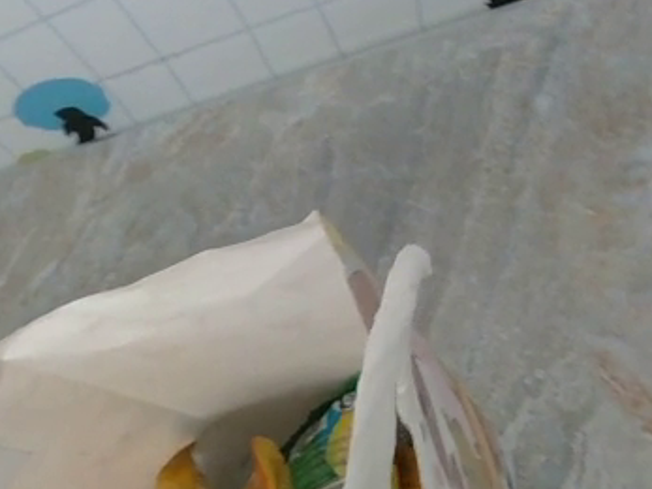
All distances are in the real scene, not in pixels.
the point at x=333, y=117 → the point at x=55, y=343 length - 38.7 centimetres.
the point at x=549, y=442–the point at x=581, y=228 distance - 13.3 centimetres.
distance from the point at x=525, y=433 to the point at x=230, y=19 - 38.0 centimetres.
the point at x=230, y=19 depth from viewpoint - 58.2 centimetres.
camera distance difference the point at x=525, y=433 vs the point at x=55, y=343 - 19.5 centimetres.
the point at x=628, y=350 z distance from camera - 40.4 centimetres.
